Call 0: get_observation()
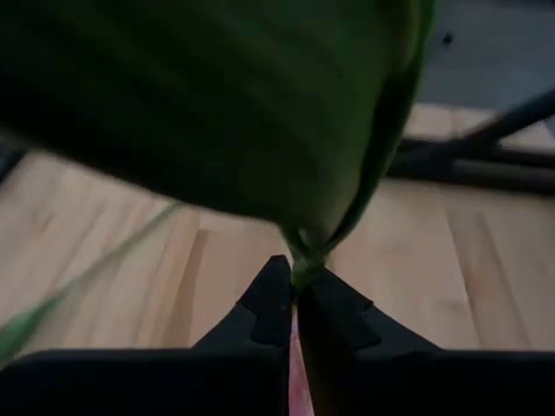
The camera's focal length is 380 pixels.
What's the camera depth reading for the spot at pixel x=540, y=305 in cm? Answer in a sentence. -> In this image, the depth of the spot at pixel x=540, y=305 is roughly 35.5 centimetres.
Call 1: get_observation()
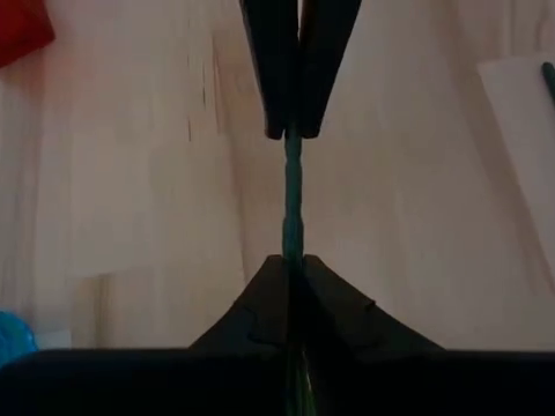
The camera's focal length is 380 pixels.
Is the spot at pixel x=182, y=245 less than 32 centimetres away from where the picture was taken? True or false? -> true
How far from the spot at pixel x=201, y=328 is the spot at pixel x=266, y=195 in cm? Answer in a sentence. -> The direct distance between the spot at pixel x=266, y=195 and the spot at pixel x=201, y=328 works out to 7.5 centimetres.
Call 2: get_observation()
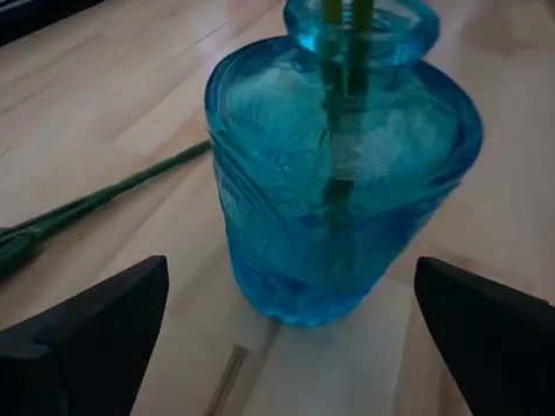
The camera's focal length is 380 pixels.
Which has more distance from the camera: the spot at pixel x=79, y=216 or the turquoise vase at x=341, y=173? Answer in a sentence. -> Between the turquoise vase at x=341, y=173 and the spot at pixel x=79, y=216, the one lying at greater depth is the spot at pixel x=79, y=216.
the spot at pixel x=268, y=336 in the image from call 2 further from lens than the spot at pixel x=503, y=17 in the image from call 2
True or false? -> false
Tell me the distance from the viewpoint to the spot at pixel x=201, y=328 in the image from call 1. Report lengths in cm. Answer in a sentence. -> The estimated depth of the spot at pixel x=201, y=328 in the image from call 1 from the camera is 18.3 centimetres.
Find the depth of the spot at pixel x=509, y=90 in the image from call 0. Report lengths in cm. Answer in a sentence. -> The image puts the spot at pixel x=509, y=90 in the image from call 0 at a depth of 215.0 centimetres.
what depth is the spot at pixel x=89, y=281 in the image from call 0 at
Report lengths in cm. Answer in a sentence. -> The distance from the camera to the spot at pixel x=89, y=281 in the image from call 0 is 34.3 centimetres.
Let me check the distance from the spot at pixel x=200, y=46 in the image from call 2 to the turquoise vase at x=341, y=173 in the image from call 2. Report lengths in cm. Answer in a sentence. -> The real-world distance between the spot at pixel x=200, y=46 in the image from call 2 and the turquoise vase at x=341, y=173 in the image from call 2 is approximately 24.8 centimetres.
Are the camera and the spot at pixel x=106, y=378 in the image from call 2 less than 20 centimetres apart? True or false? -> true
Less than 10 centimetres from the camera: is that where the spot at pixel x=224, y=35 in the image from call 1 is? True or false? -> false
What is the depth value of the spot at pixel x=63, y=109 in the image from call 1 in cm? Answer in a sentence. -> The spot at pixel x=63, y=109 in the image from call 1 appears at a camera distance of 22.6 centimetres.
